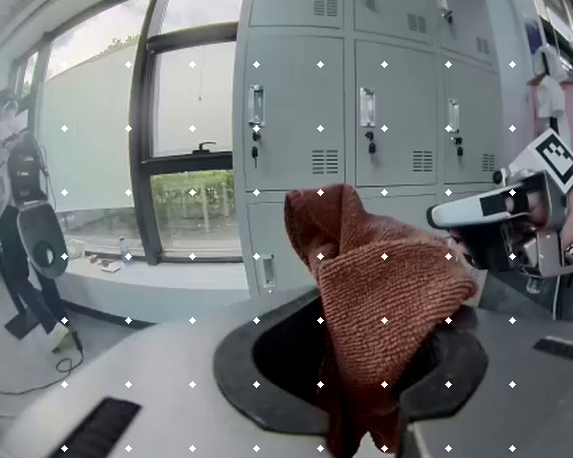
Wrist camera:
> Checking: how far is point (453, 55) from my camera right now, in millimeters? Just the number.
318
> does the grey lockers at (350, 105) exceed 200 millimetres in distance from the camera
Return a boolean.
true
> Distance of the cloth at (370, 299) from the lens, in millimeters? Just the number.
70
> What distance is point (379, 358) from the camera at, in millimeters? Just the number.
68
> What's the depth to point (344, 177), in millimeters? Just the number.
485
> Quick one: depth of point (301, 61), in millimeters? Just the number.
397
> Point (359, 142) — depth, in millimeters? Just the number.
451
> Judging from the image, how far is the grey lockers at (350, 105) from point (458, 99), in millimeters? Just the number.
350
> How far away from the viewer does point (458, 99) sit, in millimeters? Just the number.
367
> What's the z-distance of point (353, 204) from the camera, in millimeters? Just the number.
95
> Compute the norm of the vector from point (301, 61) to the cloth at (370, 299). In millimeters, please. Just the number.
549
